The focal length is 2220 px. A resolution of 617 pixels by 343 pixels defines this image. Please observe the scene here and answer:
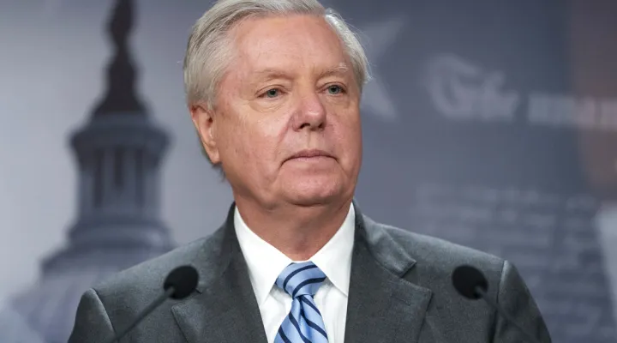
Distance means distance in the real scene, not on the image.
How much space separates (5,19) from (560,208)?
6.62 feet

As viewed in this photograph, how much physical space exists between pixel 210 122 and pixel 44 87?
1.97 m

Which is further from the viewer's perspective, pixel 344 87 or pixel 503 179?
pixel 503 179

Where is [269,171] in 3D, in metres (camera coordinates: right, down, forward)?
(-0.09, 0.00, 5.00)

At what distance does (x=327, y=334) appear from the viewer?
4.94 metres

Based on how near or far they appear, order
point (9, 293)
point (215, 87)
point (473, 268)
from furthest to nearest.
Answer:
point (9, 293) → point (215, 87) → point (473, 268)

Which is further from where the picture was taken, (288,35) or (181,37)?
(181,37)

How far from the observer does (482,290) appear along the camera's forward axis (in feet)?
14.5

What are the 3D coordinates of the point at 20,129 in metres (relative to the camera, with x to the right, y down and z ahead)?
(-0.94, -0.14, 7.29)

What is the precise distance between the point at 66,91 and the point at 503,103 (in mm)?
1531

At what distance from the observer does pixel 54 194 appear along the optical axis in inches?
286

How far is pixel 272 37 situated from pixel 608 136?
2.89m

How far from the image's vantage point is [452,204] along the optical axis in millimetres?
7664

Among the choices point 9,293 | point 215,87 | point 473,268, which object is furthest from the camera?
point 9,293

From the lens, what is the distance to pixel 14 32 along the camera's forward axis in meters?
7.38

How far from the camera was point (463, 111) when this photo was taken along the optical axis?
7.72 metres

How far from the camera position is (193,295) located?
16.8ft

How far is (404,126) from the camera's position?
7.67 metres

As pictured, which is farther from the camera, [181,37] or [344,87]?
[181,37]

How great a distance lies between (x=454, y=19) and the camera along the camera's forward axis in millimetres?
7844

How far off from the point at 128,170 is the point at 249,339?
251cm

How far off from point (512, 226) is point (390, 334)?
9.25 ft

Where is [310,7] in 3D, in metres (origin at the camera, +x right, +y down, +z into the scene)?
(0.01, -0.39, 5.32)
